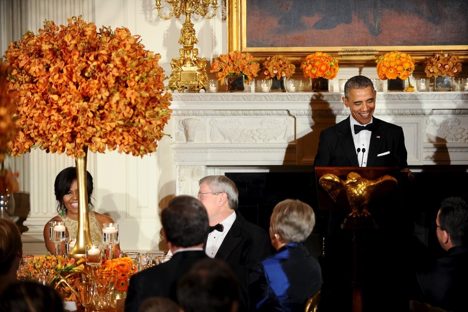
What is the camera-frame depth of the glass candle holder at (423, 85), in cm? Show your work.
Edges: (415, 84), (430, 84)
Actual span parallel to the image plane: about 11.7 cm
Span in pixels = 430 - 415 = 15 px
Focal length: about 1250 px
Distance from the camera = focal length * actual span / span in pixels = 1250 * 11.7 / 15 = 975.0 cm
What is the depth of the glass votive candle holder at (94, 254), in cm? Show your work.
Edges: (93, 245), (93, 266)
Actual span parallel to the image plane: about 10.0 cm
Span in pixels = 266 - 245 = 21 px
Distance from the camera = focal length * actual span / span in pixels = 1250 * 10.0 / 21 = 595.2 cm
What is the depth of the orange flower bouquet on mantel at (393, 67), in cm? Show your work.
Edges: (376, 65), (414, 65)
Actual span parallel to the image plane: about 30.9 cm
Span in pixels = 414 - 376 = 38 px
Distance from the camera = focal length * actual span / span in pixels = 1250 * 30.9 / 38 = 1016.4 cm
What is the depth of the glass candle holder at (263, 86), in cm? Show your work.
Edges: (256, 84), (271, 84)
Actual span parallel to the image plane: about 13.0 cm
Span in pixels = 271 - 256 = 15 px
Distance from the camera = focal length * actual span / span in pixels = 1250 * 13.0 / 15 = 1083.3 cm
